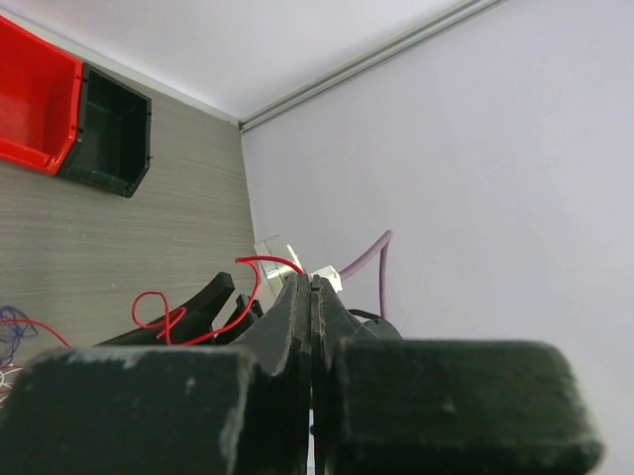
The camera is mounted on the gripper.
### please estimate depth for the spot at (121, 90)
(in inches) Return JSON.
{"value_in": 26.0}

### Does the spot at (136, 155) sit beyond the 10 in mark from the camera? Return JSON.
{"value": true}

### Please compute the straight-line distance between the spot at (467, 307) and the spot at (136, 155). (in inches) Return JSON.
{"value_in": 26.3}

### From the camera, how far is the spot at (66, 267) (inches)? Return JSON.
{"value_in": 22.6}

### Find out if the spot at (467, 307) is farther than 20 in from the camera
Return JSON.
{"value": true}

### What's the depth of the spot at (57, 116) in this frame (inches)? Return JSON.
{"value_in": 22.8}

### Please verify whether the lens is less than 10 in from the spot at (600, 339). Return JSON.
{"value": false}

